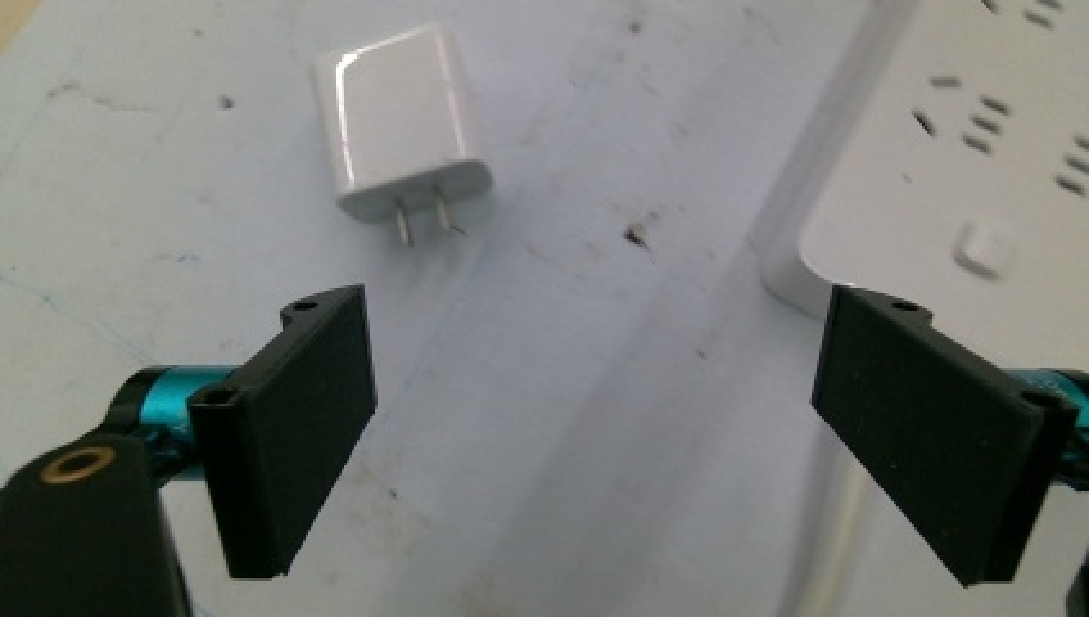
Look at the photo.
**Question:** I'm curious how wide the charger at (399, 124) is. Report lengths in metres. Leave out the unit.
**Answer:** 0.043

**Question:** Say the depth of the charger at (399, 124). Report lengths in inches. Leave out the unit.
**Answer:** 6.4

